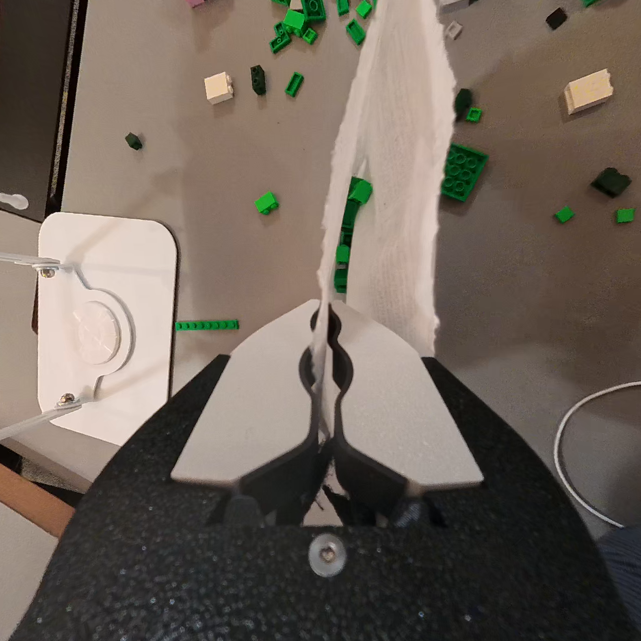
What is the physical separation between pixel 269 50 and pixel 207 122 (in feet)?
0.241

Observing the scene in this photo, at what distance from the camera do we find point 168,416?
7.6 cm

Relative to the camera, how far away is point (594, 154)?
0.208 meters

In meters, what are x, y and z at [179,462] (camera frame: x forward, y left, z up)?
(0.066, 0.029, -0.029)

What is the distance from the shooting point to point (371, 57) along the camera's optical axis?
0.113 meters

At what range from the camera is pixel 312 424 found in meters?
0.074

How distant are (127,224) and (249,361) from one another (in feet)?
0.950

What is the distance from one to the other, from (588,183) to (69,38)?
0.458m

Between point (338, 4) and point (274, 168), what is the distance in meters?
0.120

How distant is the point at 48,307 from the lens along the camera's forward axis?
346 mm

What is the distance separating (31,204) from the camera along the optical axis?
348 millimetres

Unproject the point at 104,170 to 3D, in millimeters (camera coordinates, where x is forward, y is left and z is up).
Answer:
(318, 206, 142)

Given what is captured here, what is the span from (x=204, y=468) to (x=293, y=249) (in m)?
0.223

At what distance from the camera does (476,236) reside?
231mm

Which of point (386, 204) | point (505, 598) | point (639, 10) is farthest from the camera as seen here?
point (639, 10)

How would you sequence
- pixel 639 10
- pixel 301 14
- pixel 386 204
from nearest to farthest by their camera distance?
pixel 386 204 → pixel 639 10 → pixel 301 14

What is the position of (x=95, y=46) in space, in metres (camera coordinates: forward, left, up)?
(0.308, 0.207, 0.250)

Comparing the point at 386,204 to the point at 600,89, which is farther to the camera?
the point at 600,89

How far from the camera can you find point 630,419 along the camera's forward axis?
0.695 feet

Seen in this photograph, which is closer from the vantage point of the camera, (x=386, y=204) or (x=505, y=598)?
(x=505, y=598)

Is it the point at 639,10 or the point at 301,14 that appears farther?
the point at 301,14

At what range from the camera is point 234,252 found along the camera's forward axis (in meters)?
0.286

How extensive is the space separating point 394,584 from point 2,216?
1.634 ft
